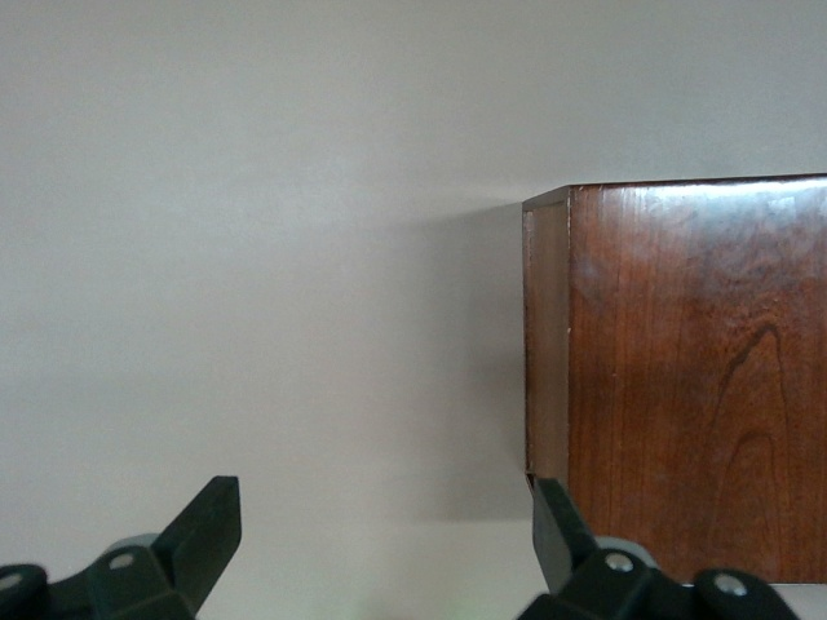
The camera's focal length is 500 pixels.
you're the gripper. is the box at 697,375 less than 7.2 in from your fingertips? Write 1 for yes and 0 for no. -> 0
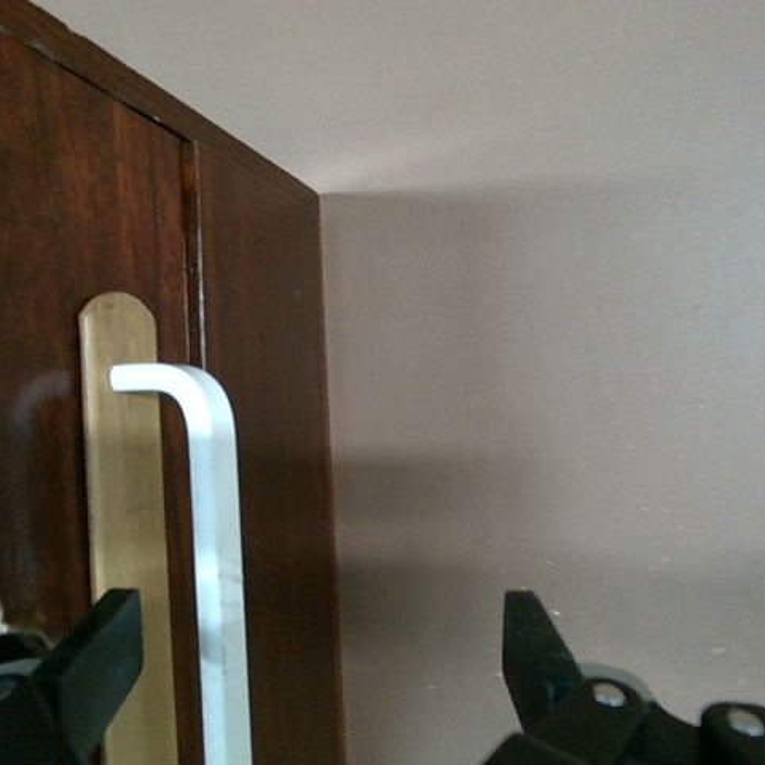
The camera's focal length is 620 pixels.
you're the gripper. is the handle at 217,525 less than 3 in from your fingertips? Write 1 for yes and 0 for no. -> 1
